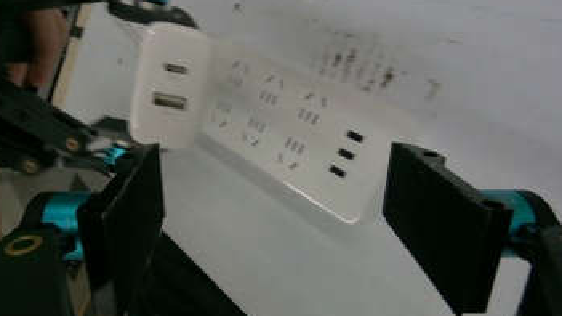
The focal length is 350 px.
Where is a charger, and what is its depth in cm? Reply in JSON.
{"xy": [165, 95], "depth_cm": 13.5}
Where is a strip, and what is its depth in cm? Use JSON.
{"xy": [308, 148], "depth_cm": 26.7}
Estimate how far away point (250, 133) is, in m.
0.30
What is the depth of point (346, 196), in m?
0.24
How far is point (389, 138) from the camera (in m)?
0.23
